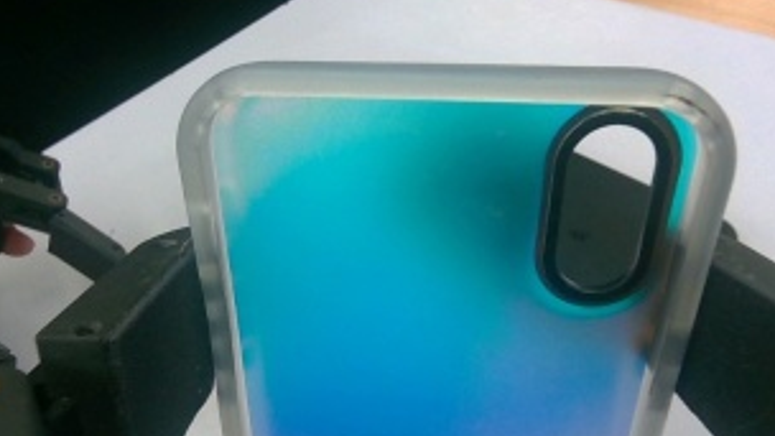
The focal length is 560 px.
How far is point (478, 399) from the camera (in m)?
0.093
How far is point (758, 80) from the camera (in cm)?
31.0
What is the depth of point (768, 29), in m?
0.365
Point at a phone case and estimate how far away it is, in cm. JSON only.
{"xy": [442, 393], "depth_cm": 9.3}
